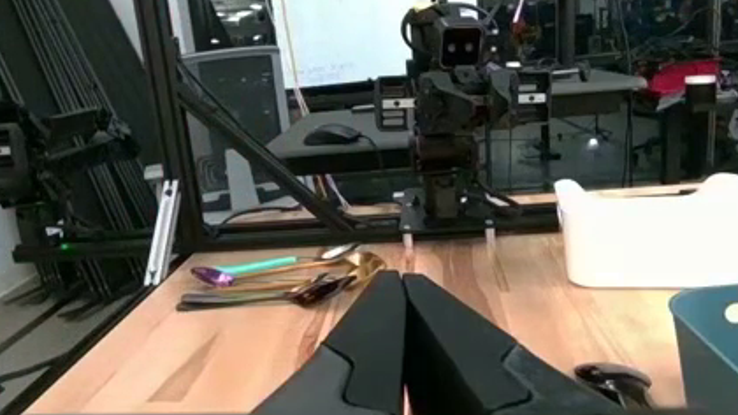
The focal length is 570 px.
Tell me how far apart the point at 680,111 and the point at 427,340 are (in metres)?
2.745

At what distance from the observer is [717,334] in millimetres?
387

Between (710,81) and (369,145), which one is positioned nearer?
(369,145)

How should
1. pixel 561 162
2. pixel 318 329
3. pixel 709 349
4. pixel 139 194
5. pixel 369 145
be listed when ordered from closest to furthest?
pixel 709 349
pixel 318 329
pixel 369 145
pixel 139 194
pixel 561 162

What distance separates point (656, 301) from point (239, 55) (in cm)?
175.6

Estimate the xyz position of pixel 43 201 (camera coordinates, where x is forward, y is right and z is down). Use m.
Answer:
(0.799, -0.466, -0.009)

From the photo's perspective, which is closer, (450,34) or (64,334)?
(450,34)

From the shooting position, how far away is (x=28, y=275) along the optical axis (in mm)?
2959

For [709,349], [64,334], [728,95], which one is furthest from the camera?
[64,334]

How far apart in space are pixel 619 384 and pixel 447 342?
0.385 meters

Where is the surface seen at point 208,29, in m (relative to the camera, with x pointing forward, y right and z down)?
(3.530, -1.012, -1.120)

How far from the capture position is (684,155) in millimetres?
2617

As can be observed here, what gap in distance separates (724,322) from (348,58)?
3.068 meters

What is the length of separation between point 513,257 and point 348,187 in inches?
23.71

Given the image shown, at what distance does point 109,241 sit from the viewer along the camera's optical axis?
84.0cm

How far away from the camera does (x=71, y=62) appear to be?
106.46 inches

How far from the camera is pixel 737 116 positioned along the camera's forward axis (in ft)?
10.176

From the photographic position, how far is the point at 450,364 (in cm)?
7.2

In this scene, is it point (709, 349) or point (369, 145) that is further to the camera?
point (369, 145)

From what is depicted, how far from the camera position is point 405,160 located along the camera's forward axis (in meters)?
1.145

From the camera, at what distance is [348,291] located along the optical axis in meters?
0.629

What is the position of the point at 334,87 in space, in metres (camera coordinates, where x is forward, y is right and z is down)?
(3.344, -0.205, -0.708)

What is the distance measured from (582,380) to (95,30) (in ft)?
10.043
